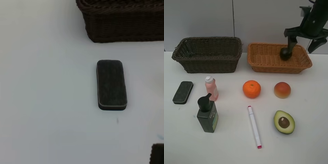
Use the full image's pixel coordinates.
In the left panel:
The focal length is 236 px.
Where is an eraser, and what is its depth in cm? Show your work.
Pixel: (112, 84)
Edges: (96, 86), (125, 84)
Size in pixels = √((125 - 96)² + (86 - 84)²) = 29 px
Real size ≈ 5.2 cm
Depth = focal length × real size / size in pixels = 236 × 5.2 / 29 = 42.3 cm
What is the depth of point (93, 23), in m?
0.469
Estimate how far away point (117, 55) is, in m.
0.501
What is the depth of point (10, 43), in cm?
53.0
